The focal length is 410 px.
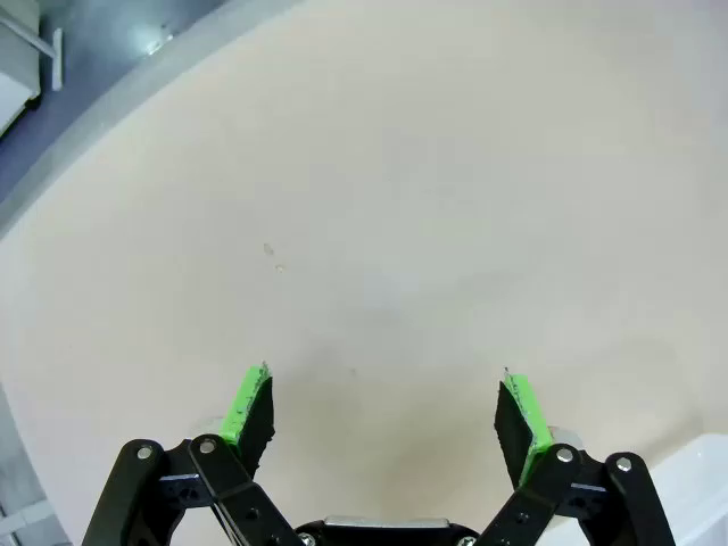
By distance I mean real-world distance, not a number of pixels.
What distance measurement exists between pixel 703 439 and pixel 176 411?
0.370 m

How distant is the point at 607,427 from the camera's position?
8.43 inches

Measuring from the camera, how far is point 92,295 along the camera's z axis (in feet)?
0.903

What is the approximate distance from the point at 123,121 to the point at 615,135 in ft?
1.244

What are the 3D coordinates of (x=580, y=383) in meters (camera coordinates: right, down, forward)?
(0.131, 0.063, 0.220)

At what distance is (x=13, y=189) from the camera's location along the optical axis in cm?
132.1

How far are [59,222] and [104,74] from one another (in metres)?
1.518

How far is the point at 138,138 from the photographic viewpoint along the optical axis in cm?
28.4

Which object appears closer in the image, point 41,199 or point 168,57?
point 41,199

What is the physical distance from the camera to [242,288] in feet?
0.839

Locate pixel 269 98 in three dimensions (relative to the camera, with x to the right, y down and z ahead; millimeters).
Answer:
(-67, -128, 269)

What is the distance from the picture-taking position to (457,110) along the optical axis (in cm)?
24.8

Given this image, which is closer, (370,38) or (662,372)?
(662,372)

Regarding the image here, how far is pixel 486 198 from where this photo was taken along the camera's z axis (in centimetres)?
23.9

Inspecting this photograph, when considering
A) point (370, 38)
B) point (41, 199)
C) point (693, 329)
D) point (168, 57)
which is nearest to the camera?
point (693, 329)

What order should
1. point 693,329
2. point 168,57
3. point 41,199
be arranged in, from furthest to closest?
point 168,57 → point 41,199 → point 693,329

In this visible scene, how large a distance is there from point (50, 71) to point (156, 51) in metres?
0.718

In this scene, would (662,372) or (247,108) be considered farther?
(247,108)

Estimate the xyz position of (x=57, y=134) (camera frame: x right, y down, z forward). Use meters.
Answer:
(-1.278, -0.602, 1.306)

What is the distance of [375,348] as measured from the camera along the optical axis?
9.45 inches

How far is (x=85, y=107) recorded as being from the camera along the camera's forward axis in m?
1.298

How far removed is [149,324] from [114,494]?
0.703 feet

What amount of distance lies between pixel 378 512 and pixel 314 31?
33.7 centimetres
